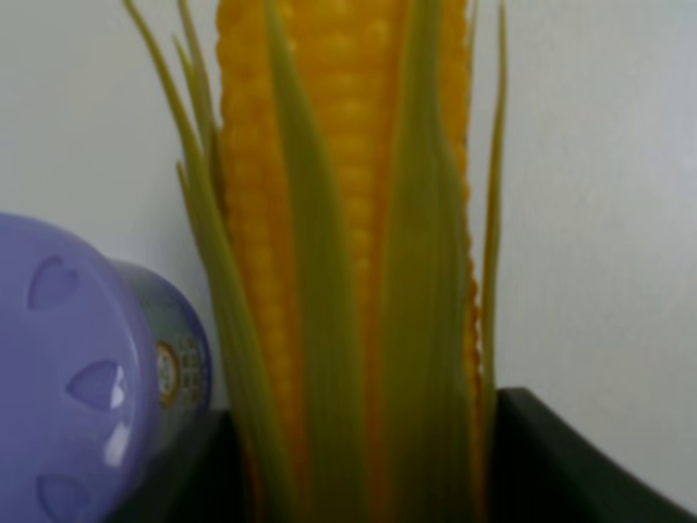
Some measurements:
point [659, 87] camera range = 7.5 inches
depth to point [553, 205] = 7.5 inches
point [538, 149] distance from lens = 7.6 inches
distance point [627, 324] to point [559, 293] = 0.8 inches
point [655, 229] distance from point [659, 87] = 1.6 inches
